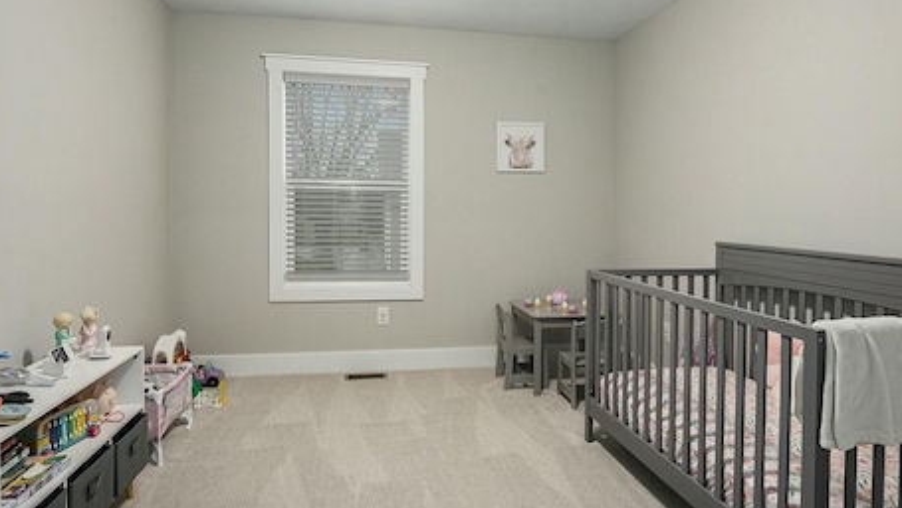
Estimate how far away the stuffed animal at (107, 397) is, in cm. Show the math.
Opposite edges: (102, 380), (109, 417)
Actual size: about 14.0 cm
Apparent size = sqrt((109 - 102)^2 + (417 - 380)^2) = 38 px
Focal length: about 570 px
Distance = focal length * actual size / apparent size = 570 * 14.0 / 38 = 210.0 cm
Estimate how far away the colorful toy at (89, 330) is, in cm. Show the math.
Opposite edges: (92, 306), (85, 355)
Actual size: about 19.3 cm
Apparent size = sqrt((92 - 85)^2 + (355 - 306)^2) = 49 px
Distance = focal length * actual size / apparent size = 570 * 19.3 / 49 = 224.5 cm
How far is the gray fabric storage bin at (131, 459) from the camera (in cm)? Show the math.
Opposite edges: (143, 413), (118, 496)
Actual size: about 32.4 cm
Apparent size = sqrt((143 - 118)^2 + (496 - 413)^2) = 87 px
Distance = focal length * actual size / apparent size = 570 * 32.4 / 87 = 212.3 cm
